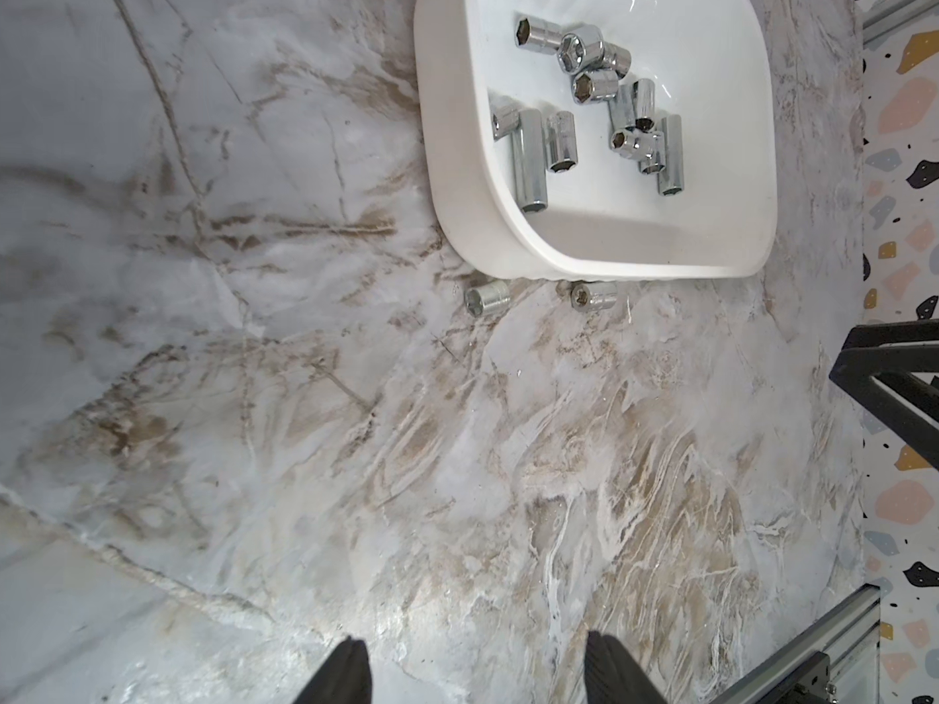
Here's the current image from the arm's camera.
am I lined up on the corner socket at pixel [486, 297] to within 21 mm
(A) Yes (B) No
(B) No
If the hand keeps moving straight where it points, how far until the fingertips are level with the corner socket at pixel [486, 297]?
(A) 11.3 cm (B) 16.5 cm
(B) 16.5 cm
